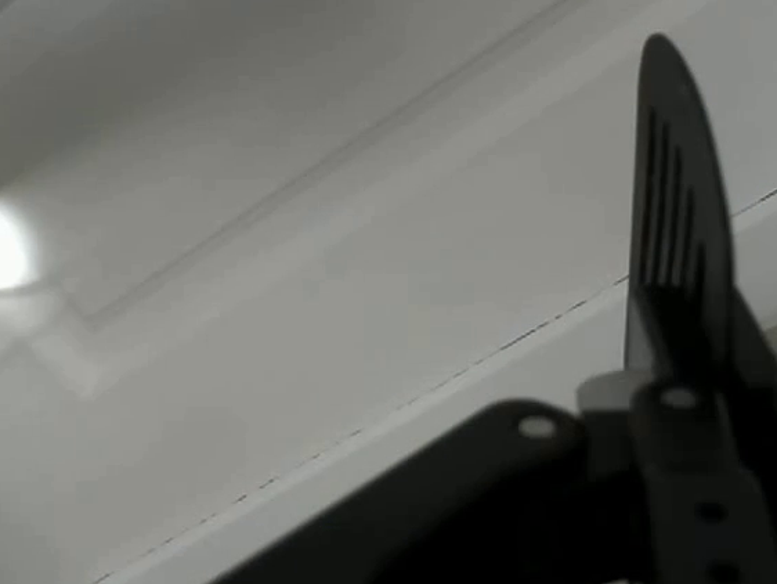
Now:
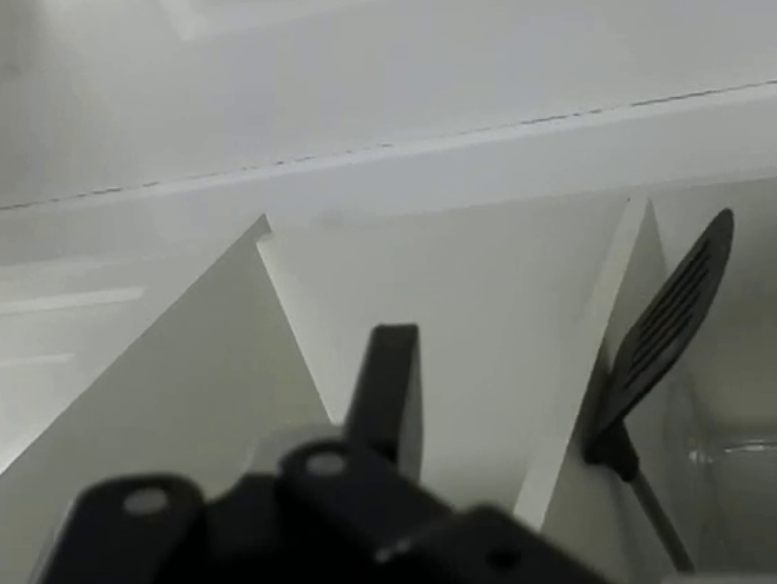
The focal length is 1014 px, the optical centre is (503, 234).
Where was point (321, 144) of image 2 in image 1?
[281, 458]
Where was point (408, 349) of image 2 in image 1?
on the gripper
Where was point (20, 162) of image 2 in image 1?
out of view
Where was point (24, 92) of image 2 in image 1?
out of view
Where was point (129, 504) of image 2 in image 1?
on the gripper
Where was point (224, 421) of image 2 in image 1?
out of view
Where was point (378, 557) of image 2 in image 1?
on the gripper
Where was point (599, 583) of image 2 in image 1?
on the gripper
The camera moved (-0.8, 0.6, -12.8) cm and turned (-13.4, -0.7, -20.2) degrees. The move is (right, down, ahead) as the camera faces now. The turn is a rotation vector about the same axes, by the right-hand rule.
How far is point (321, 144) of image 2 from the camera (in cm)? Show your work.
Match in image 1: (281, 458)
Lens distortion: small
With the camera's turn undone = (281, 458) rotated by (13.4, 0.7, 20.2) degrees = (275, 136)
Disparity in x = 275 − 321 = -46 px
Pixels from centre = 275 − 503 = -228 px
Depth = (focal length × move right − pixels from centre × move ahead) / disparity = (1014 × (-0.8) − (-228) × (-12.8)) / (-46) = (-811.2 − 2918.4) / (-46) = -3729.6 / (-46) = 81.1 cm
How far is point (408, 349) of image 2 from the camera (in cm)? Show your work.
Match in image 1: it moves with the camera, so can't triangulate
Depth ≈ 14.2 cm
